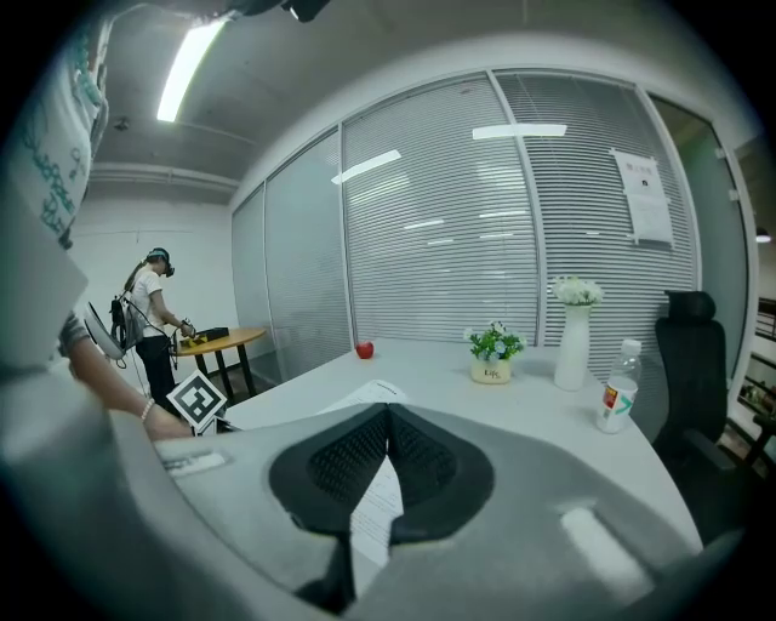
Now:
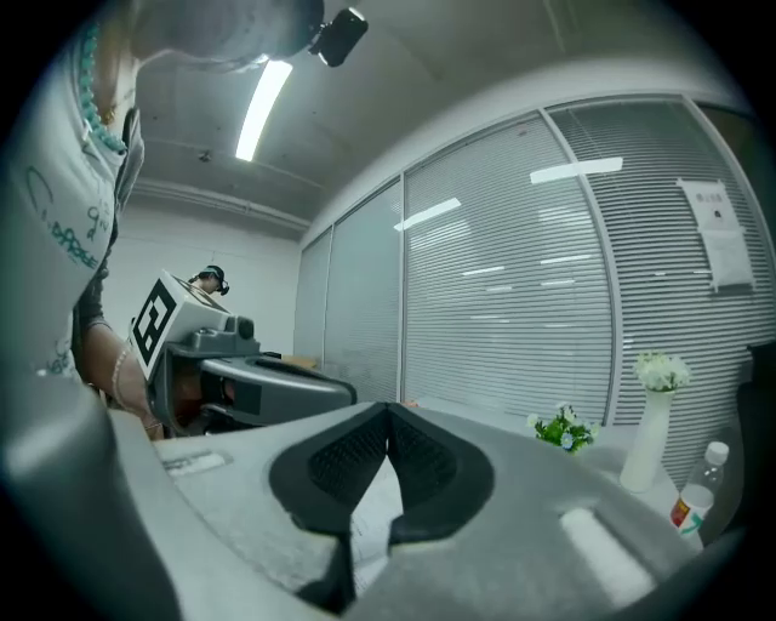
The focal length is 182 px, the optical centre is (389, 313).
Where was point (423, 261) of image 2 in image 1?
[364, 214]
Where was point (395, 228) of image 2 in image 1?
[333, 181]
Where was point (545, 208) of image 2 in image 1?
[484, 163]
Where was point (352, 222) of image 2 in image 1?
[287, 178]
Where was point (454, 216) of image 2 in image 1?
[394, 168]
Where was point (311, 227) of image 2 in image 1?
[240, 186]
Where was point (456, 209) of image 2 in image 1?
[396, 161]
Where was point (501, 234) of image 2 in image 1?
[439, 187]
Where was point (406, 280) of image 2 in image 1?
[348, 234]
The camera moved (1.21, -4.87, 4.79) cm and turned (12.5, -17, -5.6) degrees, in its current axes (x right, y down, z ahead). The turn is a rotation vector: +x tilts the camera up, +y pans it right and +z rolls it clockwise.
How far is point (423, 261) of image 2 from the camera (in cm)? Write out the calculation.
Match in image 1: (364, 214)
Lens distortion: too large to triangulate
Depth by eye ≈ 115.0 cm
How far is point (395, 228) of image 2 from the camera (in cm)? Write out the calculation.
Match in image 1: (333, 181)
Lens distortion: too large to triangulate
Depth by eye ≈ 135.7 cm
